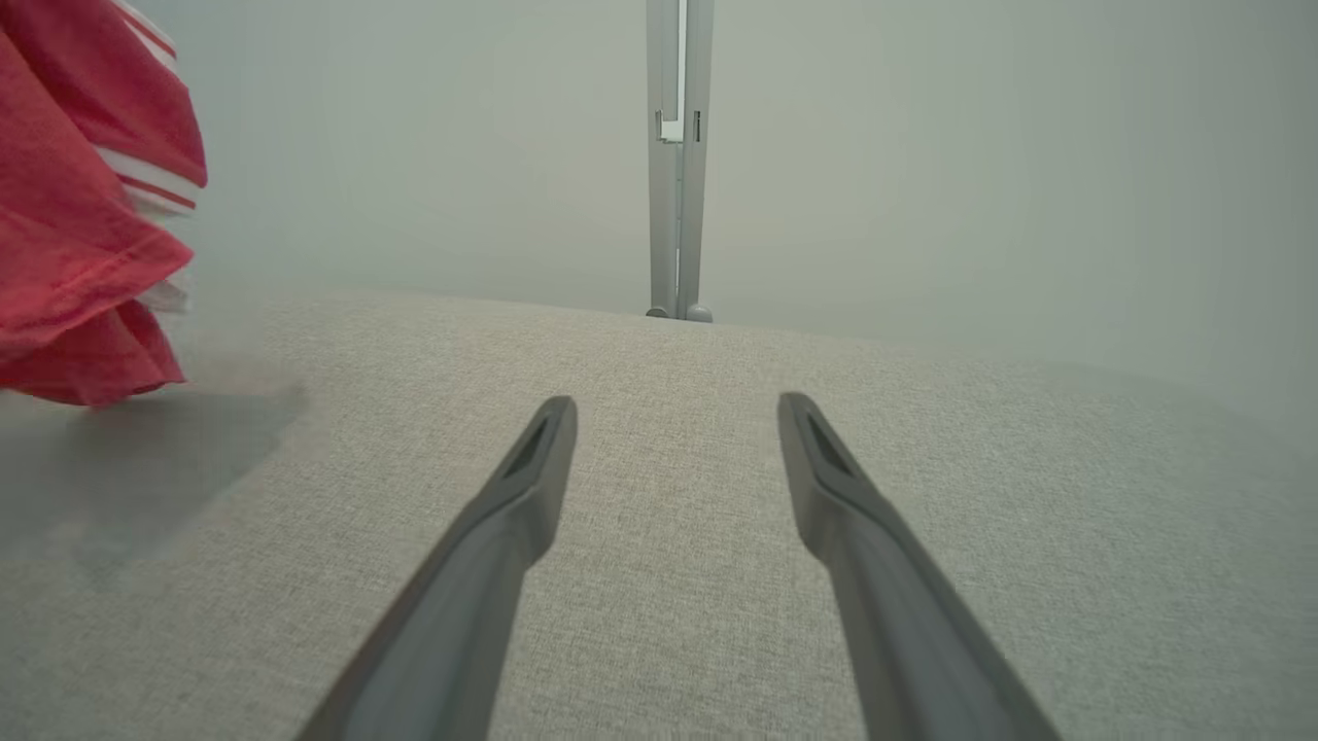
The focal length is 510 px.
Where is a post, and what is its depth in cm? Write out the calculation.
Pixel: (665, 157)
Edges: (649, 161), (705, 161)
Size in pixels = 705 - 649 = 56 px
Real size ≈ 7.4 cm
Depth = focal length × real size / size in pixels = 510 × 7.4 / 56 = 67.4 cm
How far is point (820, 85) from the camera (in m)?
0.59
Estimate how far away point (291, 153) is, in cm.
78.3
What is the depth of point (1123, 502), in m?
0.26
